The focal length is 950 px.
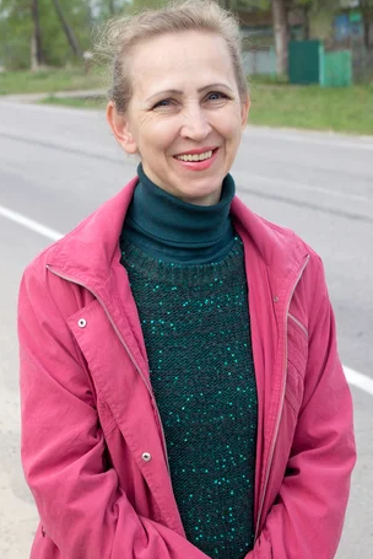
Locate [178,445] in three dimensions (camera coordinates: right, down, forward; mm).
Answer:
(-18, 368, 2113)

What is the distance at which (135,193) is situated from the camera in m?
2.25

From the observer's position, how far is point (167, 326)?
2.12 m

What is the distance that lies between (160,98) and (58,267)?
439 mm

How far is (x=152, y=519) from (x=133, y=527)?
0.35 ft

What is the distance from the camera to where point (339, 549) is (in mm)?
3767

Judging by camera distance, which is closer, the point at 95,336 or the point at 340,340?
the point at 95,336

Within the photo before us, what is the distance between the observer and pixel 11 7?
76809mm

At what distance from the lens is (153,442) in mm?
2009

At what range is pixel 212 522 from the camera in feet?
7.00

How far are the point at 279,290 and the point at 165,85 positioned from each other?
1.75ft

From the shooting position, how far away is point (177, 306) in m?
2.13

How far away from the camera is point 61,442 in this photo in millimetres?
1987

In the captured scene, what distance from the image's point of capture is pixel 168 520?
6.69ft

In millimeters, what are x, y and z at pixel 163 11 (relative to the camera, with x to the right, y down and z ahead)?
(-52, -617, 2169)

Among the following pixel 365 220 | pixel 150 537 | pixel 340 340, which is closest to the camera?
pixel 150 537

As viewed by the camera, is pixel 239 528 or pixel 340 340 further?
pixel 340 340

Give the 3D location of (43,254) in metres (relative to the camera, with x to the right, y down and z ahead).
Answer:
(-0.32, -0.06, 2.12)

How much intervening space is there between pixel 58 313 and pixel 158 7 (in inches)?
33.1

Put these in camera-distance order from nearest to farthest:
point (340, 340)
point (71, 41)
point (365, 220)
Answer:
point (340, 340) < point (365, 220) < point (71, 41)

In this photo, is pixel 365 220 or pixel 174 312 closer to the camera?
pixel 174 312

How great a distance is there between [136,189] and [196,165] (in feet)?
0.64

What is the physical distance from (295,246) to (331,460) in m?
0.51
